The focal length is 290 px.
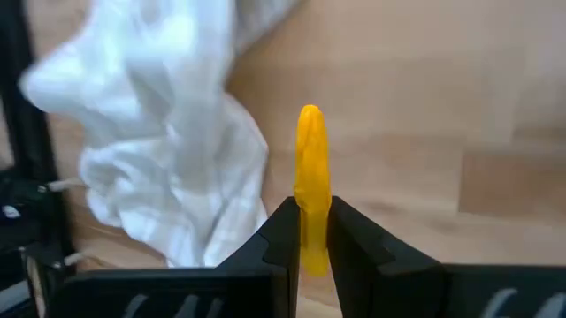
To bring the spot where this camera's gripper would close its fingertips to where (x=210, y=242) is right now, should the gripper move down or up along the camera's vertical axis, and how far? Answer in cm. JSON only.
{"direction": "down", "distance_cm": 4.3}

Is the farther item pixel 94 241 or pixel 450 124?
pixel 94 241

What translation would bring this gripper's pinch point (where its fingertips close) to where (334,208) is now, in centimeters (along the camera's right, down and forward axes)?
(0.4, -0.3, -1.5)

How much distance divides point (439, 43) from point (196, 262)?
247mm

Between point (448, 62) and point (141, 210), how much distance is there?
271 millimetres

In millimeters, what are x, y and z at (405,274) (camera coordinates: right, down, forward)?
(20, 20, 50)

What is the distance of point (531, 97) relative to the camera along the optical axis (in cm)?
14.3

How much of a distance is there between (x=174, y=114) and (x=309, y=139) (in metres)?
0.097

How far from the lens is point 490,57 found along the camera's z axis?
147mm

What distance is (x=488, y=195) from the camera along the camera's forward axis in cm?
15.9

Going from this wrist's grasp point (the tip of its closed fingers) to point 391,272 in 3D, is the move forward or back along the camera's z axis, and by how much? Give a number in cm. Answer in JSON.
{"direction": "back", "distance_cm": 5.4}

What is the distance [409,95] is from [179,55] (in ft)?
0.432

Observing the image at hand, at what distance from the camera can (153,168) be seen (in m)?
0.232

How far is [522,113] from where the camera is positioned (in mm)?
145

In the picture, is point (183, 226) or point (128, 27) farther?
point (183, 226)

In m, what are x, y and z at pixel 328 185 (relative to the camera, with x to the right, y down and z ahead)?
(0.014, 0.009, 0.100)

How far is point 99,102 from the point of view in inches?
8.94

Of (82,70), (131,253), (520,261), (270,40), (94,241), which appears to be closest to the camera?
(520,261)

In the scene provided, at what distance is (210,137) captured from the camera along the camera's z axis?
0.172 m

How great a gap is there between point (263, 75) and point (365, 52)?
0.246 feet

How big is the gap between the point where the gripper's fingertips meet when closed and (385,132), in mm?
92

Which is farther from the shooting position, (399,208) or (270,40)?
(270,40)

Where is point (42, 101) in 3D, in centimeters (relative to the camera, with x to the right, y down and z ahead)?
(-22.4, -5.3, 26.0)

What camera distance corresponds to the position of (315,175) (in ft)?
0.318

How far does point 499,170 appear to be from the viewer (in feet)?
0.506

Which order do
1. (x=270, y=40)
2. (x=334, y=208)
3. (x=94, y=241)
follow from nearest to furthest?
(x=334, y=208) < (x=270, y=40) < (x=94, y=241)

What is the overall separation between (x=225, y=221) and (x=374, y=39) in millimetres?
157
